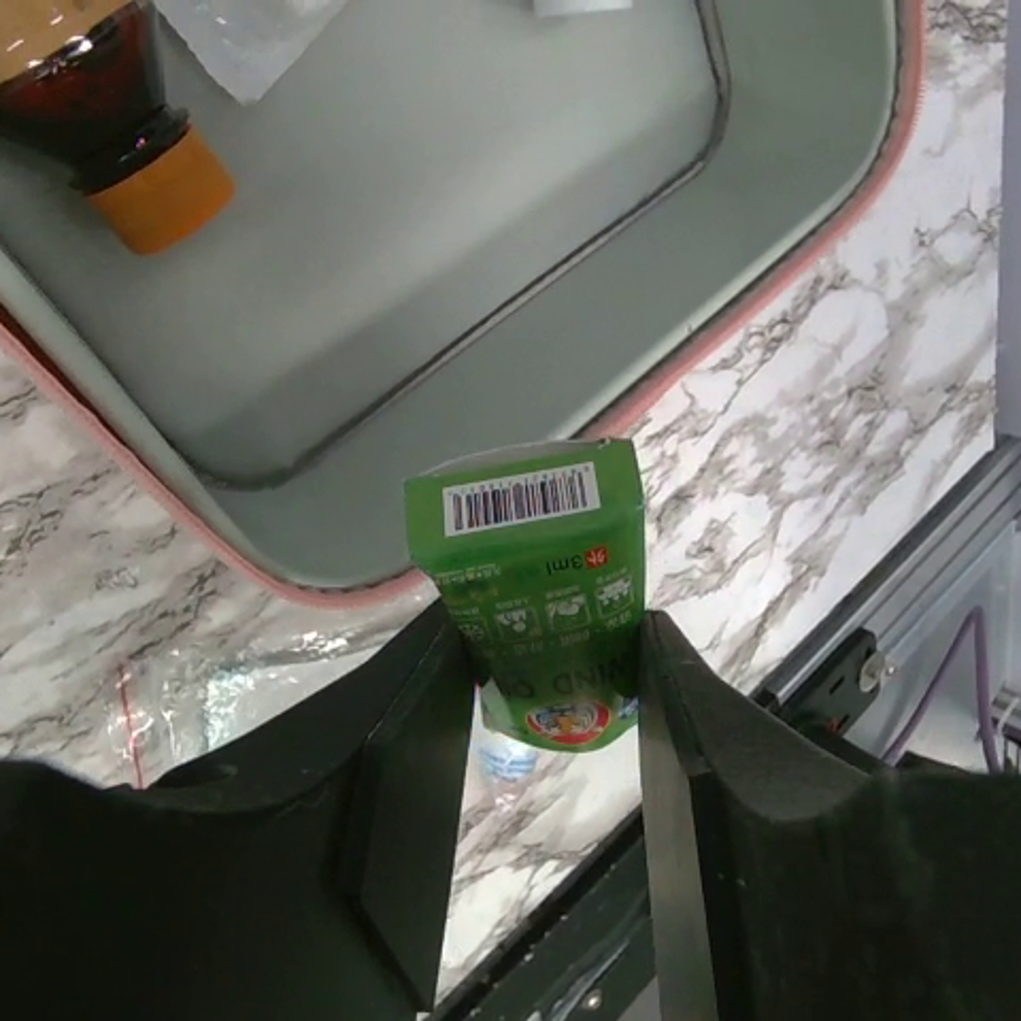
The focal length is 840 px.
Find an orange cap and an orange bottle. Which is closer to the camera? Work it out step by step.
Orange cap: pixel (179, 192), depth: about 17.7 cm
Orange bottle: pixel (56, 75), depth: about 15.1 cm
Compare the depths: 15.1 < 17.7
Answer: orange bottle
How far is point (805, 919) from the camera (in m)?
0.050
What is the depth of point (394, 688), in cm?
10.0
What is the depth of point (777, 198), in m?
0.273
